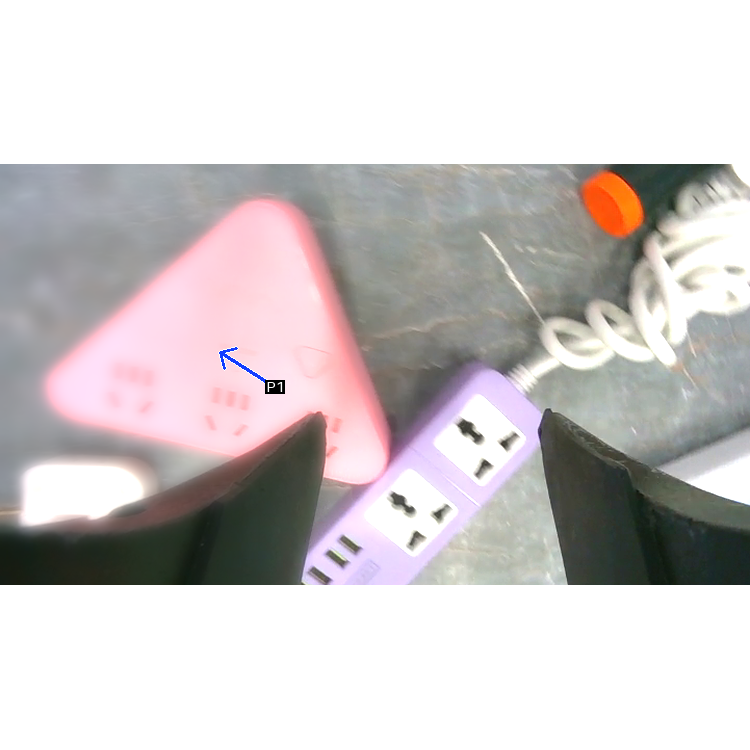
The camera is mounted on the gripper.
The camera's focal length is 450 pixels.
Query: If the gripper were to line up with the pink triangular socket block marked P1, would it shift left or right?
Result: Left!
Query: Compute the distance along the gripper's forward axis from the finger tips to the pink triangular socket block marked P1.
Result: Still 4.9 cm.
